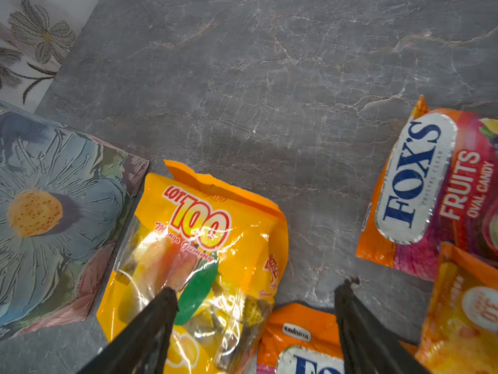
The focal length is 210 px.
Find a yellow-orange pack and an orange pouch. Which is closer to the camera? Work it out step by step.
Yellow-orange pack: at (206, 242), depth ≈ 15.5 cm
Orange pouch: at (482, 334), depth ≈ 10.1 cm
Compare the depths: 10.1 < 15.5
Answer: orange pouch
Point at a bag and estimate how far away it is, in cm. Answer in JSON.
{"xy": [459, 190], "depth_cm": 14.2}
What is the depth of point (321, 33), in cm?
24.8
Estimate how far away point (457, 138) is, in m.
0.148
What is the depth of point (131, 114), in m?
0.335
